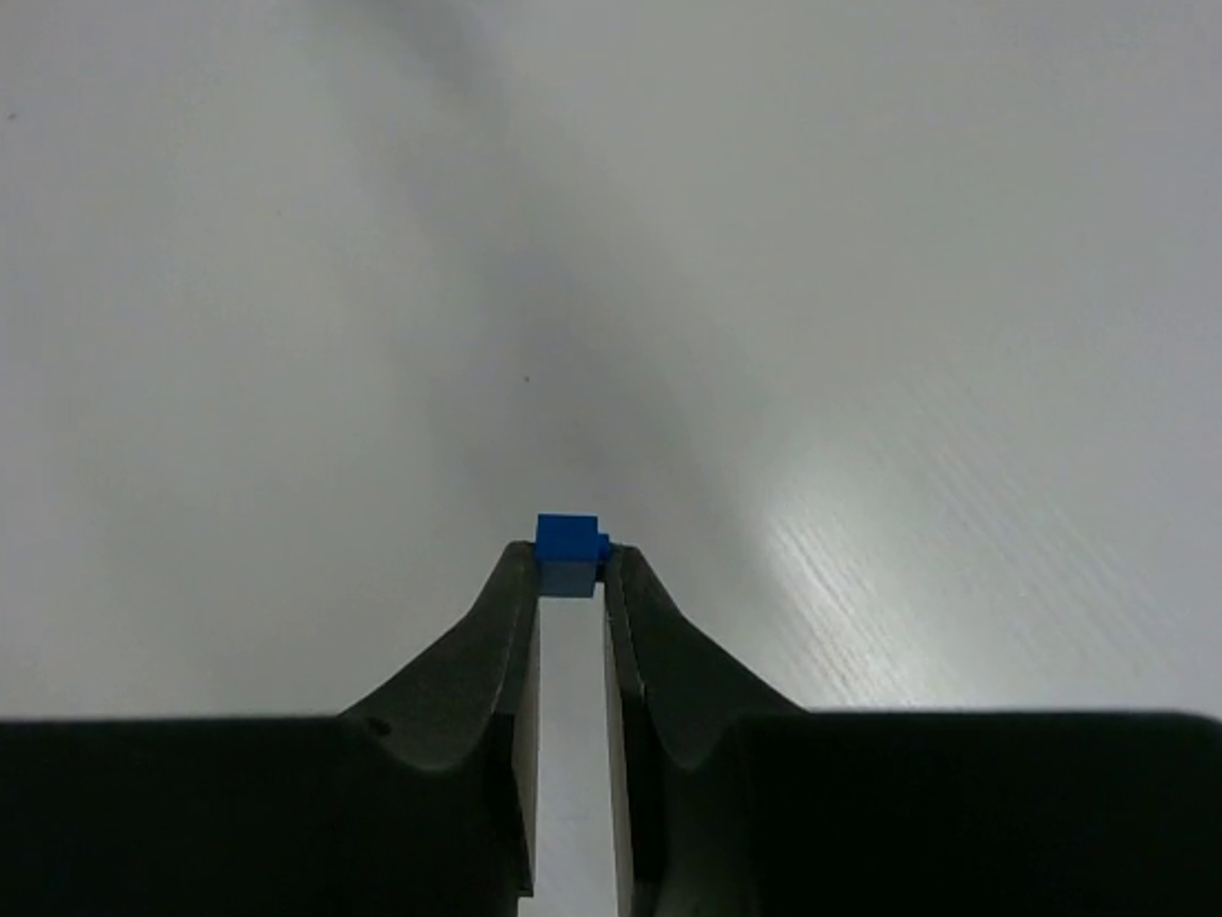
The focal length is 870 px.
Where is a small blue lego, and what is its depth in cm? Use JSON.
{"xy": [570, 548], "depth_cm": 13.4}
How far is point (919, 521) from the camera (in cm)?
29.4
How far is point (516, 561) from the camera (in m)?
0.135
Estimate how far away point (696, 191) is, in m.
0.311
